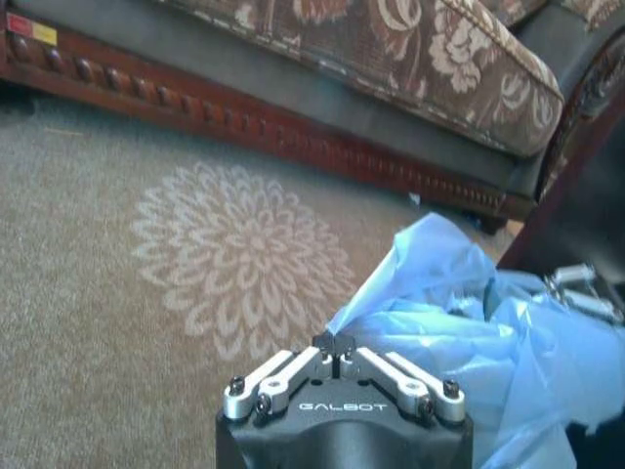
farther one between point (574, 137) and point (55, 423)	point (574, 137)
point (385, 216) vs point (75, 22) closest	point (75, 22)
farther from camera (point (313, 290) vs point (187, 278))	point (313, 290)
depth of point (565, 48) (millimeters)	1023
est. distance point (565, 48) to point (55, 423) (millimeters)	1415
